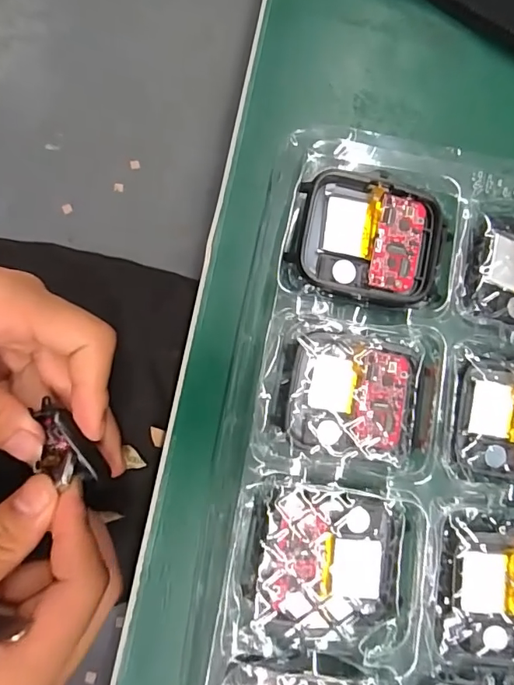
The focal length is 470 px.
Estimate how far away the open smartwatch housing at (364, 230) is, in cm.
15.2
